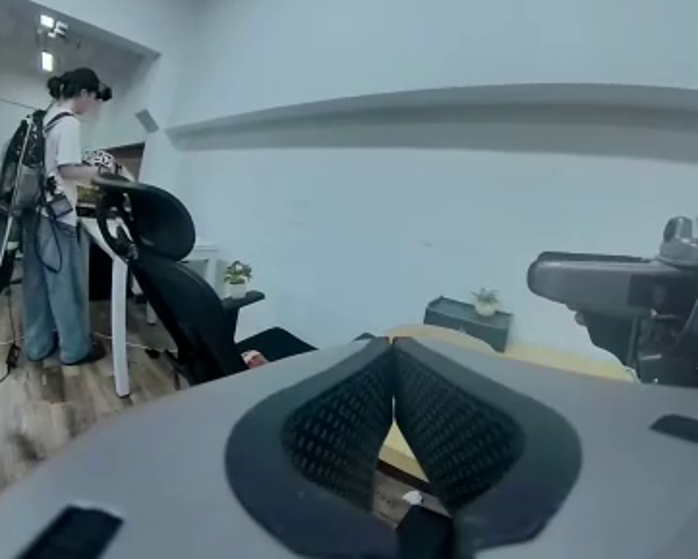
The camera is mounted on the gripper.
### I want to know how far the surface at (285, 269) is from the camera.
1364 mm.

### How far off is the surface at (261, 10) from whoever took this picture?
1141 mm.

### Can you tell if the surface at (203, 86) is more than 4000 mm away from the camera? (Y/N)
N.

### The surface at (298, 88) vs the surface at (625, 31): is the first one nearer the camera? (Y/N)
N.

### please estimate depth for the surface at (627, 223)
595 mm.

